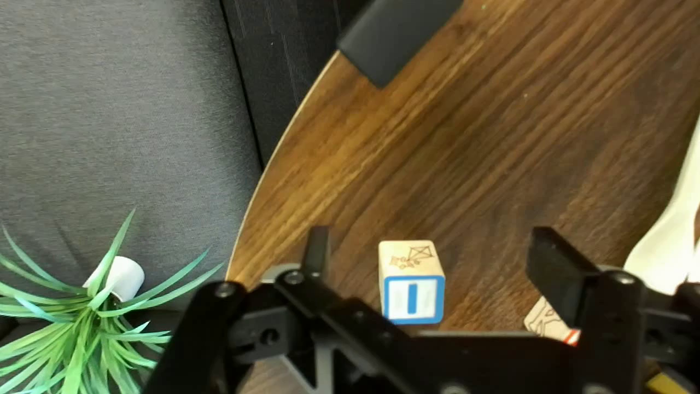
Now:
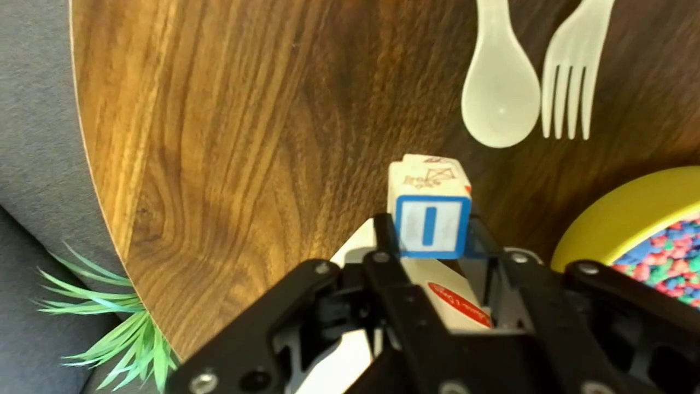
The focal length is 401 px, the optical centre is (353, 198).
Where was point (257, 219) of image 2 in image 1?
hidden
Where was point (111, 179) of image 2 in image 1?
[258, 240]
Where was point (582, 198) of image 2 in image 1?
hidden
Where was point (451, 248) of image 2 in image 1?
moved
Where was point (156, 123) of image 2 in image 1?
[338, 201]
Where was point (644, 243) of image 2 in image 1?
out of view
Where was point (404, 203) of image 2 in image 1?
moved
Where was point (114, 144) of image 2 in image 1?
[283, 209]
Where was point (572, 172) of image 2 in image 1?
hidden
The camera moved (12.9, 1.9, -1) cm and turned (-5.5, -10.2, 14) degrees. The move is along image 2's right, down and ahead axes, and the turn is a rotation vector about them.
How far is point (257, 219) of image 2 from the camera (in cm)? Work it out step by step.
Match in image 1: hidden, so can't triangulate
Depth by eye ≈ 23.9 cm
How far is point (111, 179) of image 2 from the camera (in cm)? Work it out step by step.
Match in image 1: (258, 240)
Lens distortion: small
With the camera's turn undone = (258, 240) rotated by (5.5, 10.2, -14) degrees = (339, 214)
Disparity in x = 339 − 111 = 228 px
Pixels from centre = 339 − 353 = -14 px
Depth = (focal length × move right − pixels from centre × move ahead) ÷ disparity = (401 × 12.9 − (-14) × (-1)) ÷ 228 = (5172.9 − 14) ÷ 228 = 5158.9 ÷ 228 = 22.6 cm
